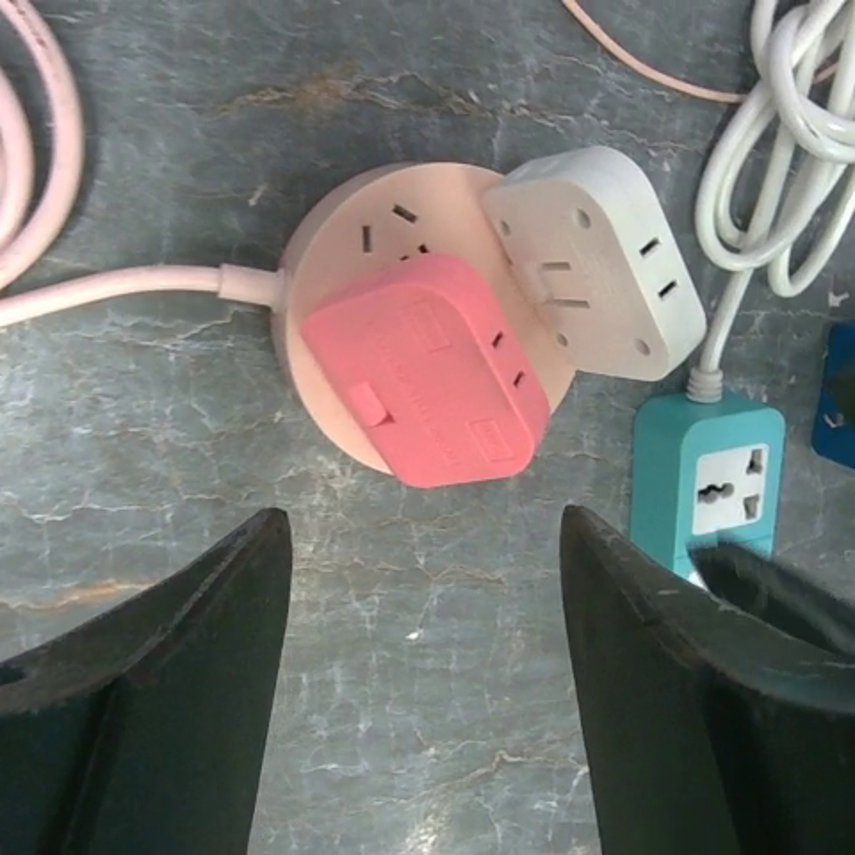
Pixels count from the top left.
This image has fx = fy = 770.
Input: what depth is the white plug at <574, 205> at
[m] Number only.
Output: 0.193
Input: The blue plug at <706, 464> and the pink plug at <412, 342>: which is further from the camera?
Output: blue plug
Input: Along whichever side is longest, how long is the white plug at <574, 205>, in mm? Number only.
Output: 66
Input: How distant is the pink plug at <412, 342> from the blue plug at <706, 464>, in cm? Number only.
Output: 14.5
